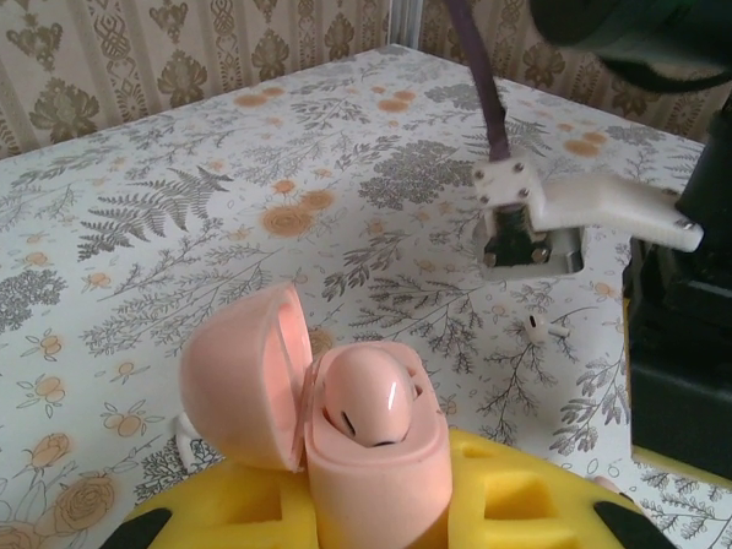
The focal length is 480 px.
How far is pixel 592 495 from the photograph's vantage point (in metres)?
0.063

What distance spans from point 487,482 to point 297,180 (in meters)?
0.429

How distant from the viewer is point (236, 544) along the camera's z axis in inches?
2.25

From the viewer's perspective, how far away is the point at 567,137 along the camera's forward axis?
0.579 m

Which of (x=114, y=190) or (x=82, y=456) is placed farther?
(x=114, y=190)

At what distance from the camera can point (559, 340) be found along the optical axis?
331 mm

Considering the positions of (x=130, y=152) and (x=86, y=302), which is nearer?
(x=86, y=302)

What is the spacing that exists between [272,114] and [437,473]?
580 millimetres

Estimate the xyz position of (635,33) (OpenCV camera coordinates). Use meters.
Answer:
(0.060, -0.054, 0.105)

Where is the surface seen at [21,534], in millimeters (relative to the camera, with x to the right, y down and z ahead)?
(-161, 122, 223)

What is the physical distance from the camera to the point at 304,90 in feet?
2.118

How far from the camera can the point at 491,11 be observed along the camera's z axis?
74.0 cm

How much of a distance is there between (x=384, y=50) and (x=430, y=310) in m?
0.597

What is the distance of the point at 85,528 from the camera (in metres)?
0.226

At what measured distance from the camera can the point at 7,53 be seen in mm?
447

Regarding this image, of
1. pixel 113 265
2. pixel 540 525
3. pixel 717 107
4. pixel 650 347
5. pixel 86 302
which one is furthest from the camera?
pixel 717 107

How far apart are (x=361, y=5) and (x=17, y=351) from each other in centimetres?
69.6
